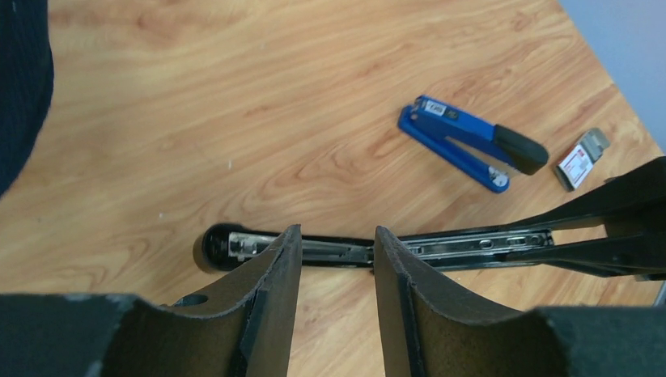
Query: Give me the range from the camera to the black stapler at x=444, y=244.
[A] 43.8 cm [B] 26.8 cm
Result: B
Query: Tell me how far it is between the staples at x=582, y=161 and the blue stapler at x=468, y=142.
[A] 39.2 cm [B] 66.7 cm [C] 13.5 cm [D] 23.0 cm
Result: D
Query: the depth at the staples at x=582, y=161?
[A] 46.6 cm [B] 17.7 cm [C] 10.9 cm [D] 28.7 cm
Result: A
Query: How much larger is the depth of the spot at pixel x=465, y=87 than that of the blue stapler at x=468, y=142?
[A] 8.2 cm [B] 5.2 cm
Result: A
